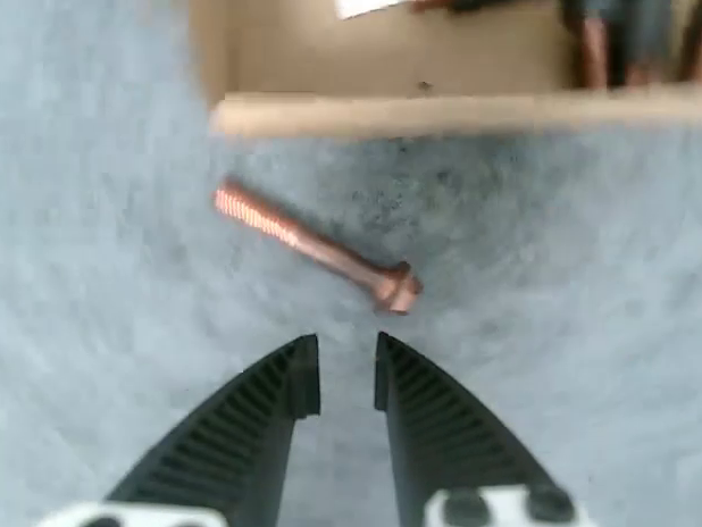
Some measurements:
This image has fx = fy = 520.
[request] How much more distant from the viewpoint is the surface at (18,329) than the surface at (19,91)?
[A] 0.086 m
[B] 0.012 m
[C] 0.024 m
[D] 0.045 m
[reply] C
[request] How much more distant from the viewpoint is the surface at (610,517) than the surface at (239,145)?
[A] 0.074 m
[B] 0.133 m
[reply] A
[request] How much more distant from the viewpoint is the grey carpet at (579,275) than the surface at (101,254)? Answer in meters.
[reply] 0.022 m
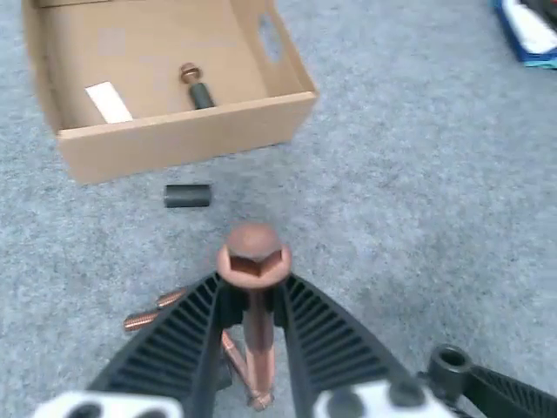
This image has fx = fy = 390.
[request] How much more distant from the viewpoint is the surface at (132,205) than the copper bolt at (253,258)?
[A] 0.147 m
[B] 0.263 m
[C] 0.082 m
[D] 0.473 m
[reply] A
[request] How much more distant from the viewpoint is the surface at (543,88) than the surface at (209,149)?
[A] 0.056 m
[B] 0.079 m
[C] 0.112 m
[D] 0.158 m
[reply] D
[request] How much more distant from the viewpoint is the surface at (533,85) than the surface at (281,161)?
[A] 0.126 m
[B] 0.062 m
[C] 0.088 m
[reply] A
